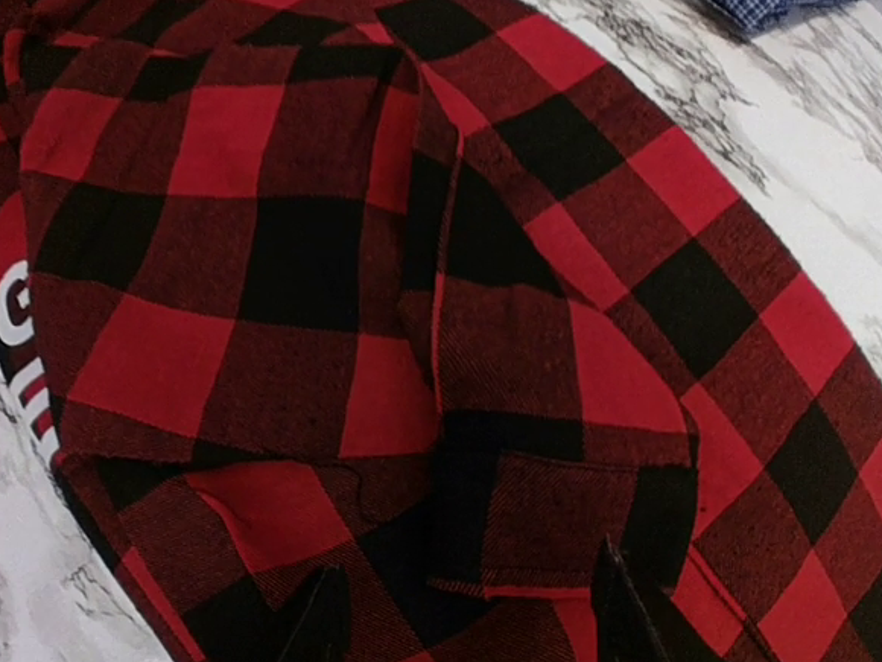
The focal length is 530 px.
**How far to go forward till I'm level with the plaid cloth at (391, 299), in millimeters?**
Approximately 74 millimeters.

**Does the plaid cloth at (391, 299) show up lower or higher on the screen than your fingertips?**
Higher.

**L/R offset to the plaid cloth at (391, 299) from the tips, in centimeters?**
Left: 1.9 centimeters.

